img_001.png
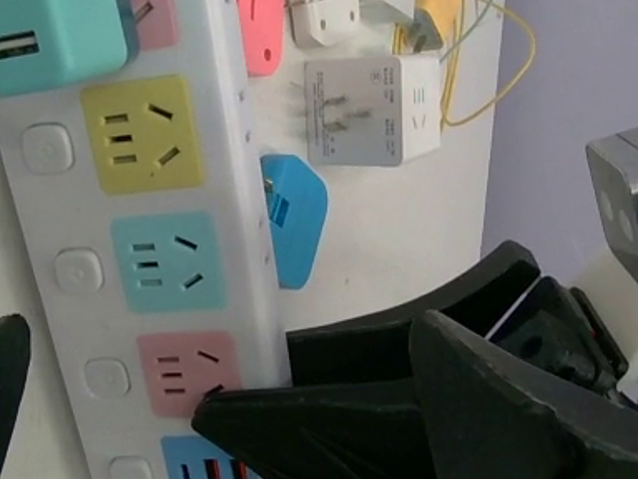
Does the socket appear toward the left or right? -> left
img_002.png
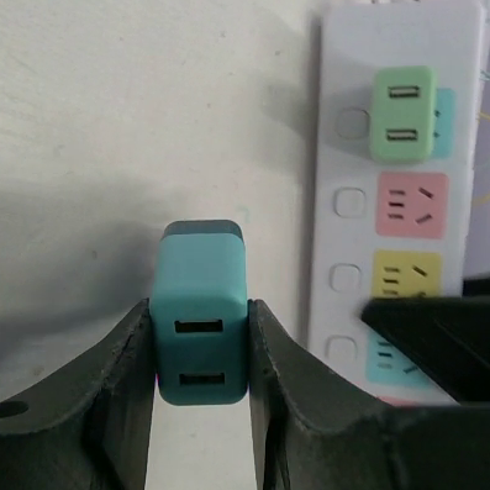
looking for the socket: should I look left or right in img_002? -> right
